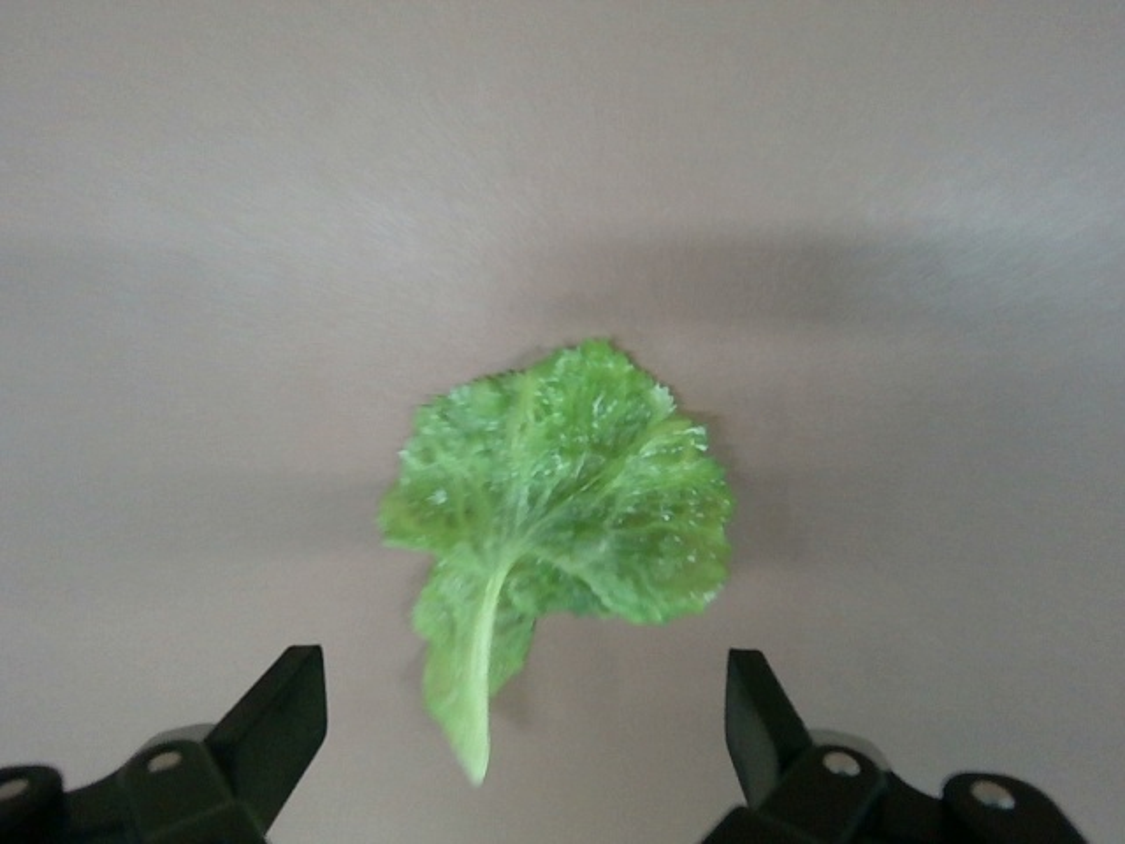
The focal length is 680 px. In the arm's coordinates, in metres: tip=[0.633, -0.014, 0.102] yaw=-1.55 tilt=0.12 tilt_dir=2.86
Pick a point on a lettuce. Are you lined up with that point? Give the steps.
Lettuce: at (563, 500)
Going straight down, the gripper lands at: (548, 549)
Gap right in the picture ≈ 0.005 m
Gap up in the picture ≈ 0.018 m
Picture right, in the arm's axes = (cos(yaw), sin(yaw)) = (cos(-1.55), sin(-1.55)) = (0.021, -1.000)
Picture up, in the arm's axes = (-sin(yaw), cos(yaw)) = (1.000, 0.021)
Move = gap right * picture right + gap up * picture up = 0.005 * (0.021, -1.000) + 0.018 * (1.000, 0.021) = (0.018, -0.005) m
Target = tip + move = (0.633, -0.014) + (0.018, -0.005) = (0.651, -0.019) m
Length of the move = sqrt(0.018^2 + (-0.005)^2) = 0.019 m
Lined up (within 0.02 m)? 0.019 < 0.02, so yes
